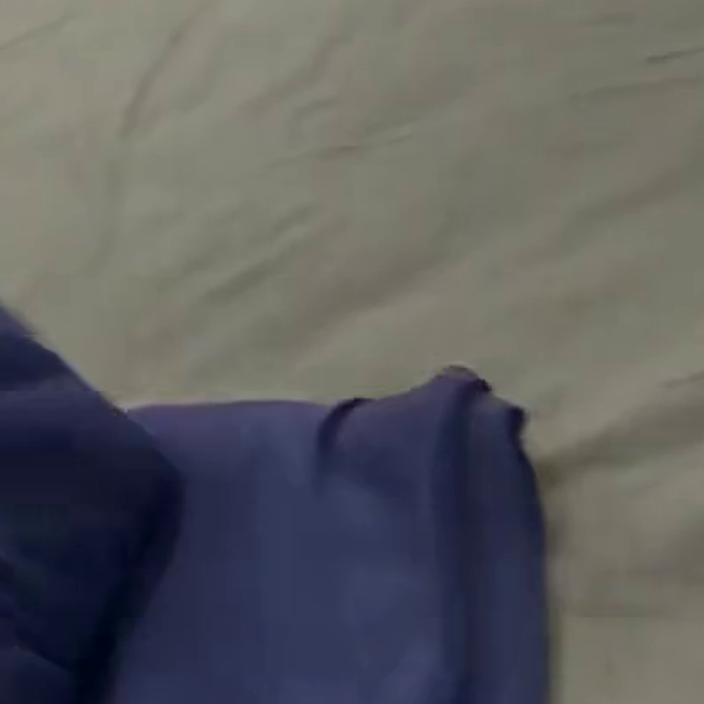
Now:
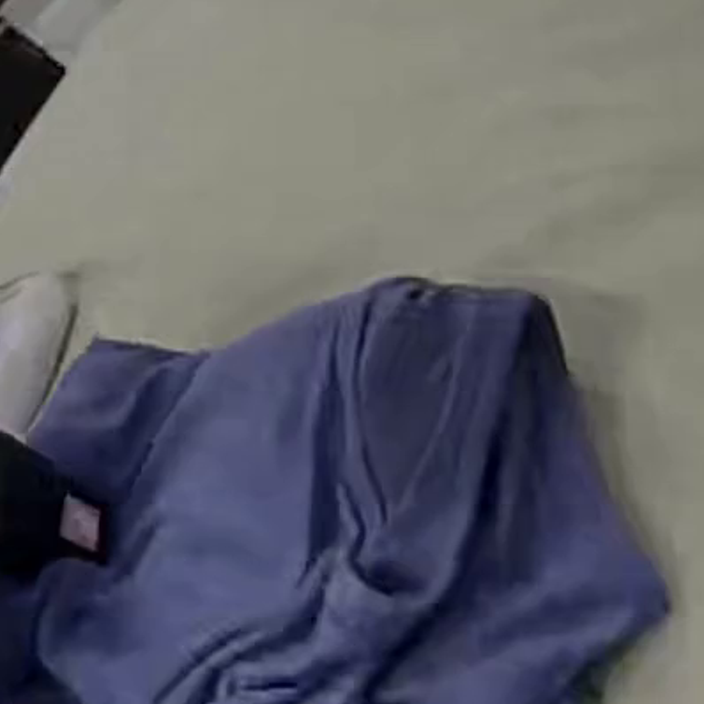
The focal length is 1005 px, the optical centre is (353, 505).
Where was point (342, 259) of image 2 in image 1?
out of view
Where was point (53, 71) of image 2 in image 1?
out of view
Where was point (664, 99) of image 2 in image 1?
out of view
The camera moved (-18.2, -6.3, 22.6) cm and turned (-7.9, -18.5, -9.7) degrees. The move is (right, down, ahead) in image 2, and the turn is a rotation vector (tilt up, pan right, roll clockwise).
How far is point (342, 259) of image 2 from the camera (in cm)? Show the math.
Match in image 1: out of view, so can't triangulate
Estimated depth: about 44.0 cm
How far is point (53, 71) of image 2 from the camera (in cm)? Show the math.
Match in image 1: out of view, so can't triangulate
Estimated depth: about 173.6 cm
